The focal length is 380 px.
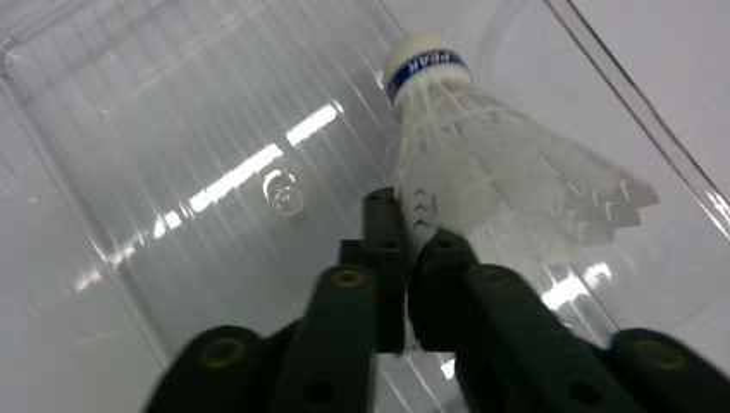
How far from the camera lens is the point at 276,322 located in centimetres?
14.5

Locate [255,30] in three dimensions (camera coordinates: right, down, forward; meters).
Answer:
(-0.046, -0.074, 0.156)

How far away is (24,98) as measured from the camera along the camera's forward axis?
0.157m

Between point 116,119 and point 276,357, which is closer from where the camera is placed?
point 276,357

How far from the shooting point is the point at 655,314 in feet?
0.458

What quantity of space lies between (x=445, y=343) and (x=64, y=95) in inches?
7.10

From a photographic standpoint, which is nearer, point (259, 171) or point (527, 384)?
point (527, 384)

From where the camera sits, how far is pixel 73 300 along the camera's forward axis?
15.0 centimetres

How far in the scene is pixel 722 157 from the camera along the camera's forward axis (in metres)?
0.143

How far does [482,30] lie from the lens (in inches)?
5.95

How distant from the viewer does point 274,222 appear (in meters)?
0.149

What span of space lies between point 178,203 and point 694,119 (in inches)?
8.16

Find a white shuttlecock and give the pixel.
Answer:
[489, 164]

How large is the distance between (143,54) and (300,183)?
8.8 cm

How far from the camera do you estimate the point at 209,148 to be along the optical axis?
152 millimetres

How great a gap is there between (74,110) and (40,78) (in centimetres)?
2.1

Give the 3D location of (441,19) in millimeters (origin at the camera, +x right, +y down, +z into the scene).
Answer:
(31, -77, 152)

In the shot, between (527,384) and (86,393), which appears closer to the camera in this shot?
(527,384)
